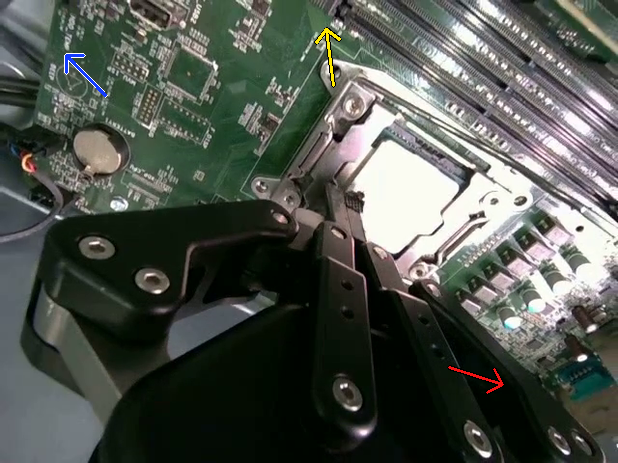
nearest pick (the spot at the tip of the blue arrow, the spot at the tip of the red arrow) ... The spot at the tip of the red arrow
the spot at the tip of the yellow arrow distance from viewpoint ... 5.2 inches
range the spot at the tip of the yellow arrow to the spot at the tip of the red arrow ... 4.7 inches
